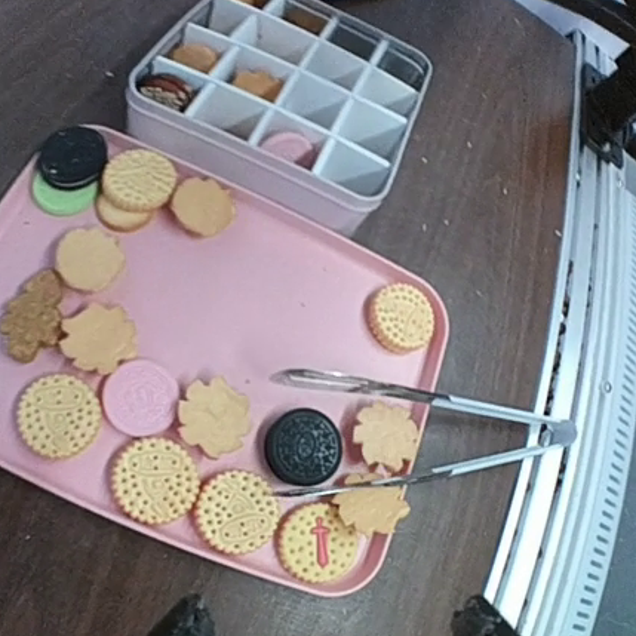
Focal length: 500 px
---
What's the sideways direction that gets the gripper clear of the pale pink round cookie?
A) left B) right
B) right
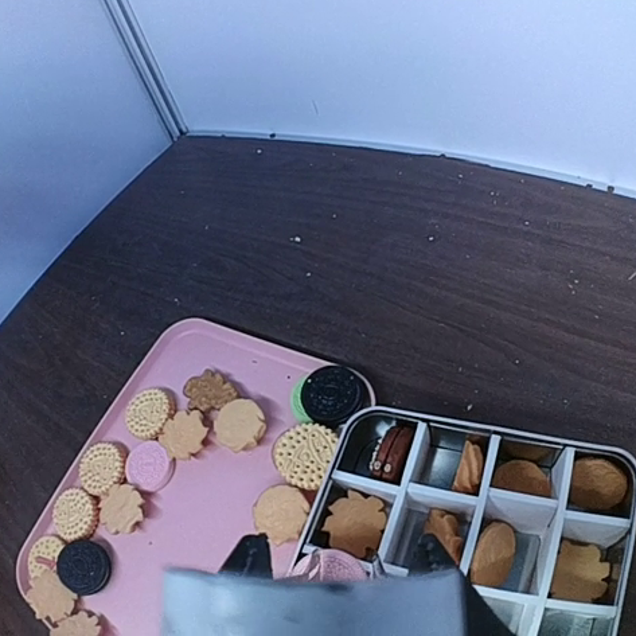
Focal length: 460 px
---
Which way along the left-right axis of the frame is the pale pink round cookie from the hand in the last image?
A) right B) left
B) left
